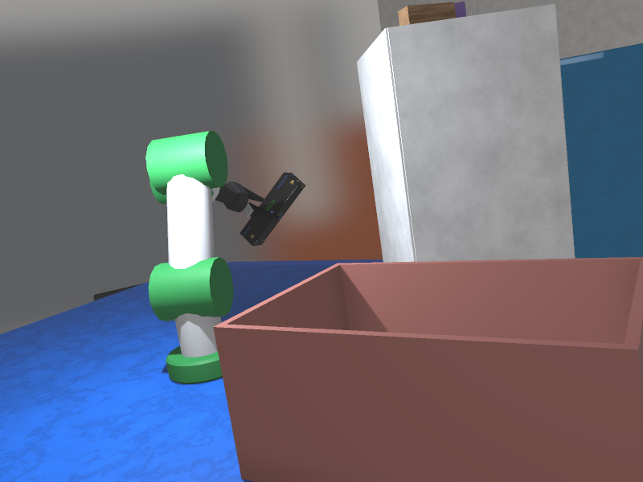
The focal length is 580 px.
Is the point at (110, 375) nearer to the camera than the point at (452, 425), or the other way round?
the point at (452, 425)

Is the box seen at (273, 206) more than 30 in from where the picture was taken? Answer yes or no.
yes

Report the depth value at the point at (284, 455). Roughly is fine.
23 in

